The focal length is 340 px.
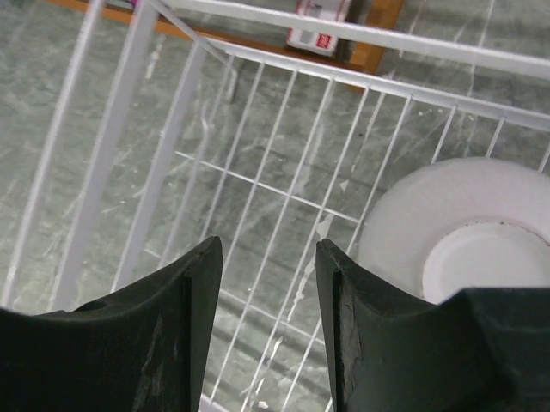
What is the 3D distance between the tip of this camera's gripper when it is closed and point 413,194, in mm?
77

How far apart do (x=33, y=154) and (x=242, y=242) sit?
0.29m

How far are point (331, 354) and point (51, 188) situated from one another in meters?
0.40

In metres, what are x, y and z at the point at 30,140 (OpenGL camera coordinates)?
(-0.298, 0.075, -0.397)

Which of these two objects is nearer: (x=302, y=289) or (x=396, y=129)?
(x=396, y=129)

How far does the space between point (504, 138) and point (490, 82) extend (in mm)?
40

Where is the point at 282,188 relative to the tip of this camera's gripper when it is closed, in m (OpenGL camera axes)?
(0.004, 0.030, -0.135)

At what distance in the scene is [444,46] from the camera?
0.15m

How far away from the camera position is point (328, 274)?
4.19 inches

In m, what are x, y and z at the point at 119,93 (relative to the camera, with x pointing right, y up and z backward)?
(-0.100, 0.067, -0.206)

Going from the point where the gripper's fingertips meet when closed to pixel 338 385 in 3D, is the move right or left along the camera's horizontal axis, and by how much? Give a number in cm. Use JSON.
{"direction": "right", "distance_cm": 1.9}

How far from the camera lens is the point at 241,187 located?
0.30 meters

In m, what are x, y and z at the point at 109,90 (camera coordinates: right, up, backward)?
(-0.181, 0.119, -0.354)

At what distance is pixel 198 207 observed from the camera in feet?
1.03

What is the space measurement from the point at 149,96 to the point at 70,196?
5.82 inches

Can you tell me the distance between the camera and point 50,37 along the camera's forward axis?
1.269 ft

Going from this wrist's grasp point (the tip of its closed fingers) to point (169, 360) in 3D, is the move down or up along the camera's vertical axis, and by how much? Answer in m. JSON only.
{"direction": "down", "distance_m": 0.021}

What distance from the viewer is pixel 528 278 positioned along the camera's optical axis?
140mm

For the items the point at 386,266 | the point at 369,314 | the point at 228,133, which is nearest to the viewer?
the point at 369,314

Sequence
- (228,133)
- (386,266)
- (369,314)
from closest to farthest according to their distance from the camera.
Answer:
(369,314) < (386,266) < (228,133)

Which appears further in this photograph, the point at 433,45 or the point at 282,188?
the point at 282,188

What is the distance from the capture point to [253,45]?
0.28m

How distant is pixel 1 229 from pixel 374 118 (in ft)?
1.50

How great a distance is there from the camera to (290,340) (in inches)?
11.02

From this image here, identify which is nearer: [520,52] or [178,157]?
[520,52]

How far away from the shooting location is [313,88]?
0.904ft

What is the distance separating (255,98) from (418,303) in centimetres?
25.2
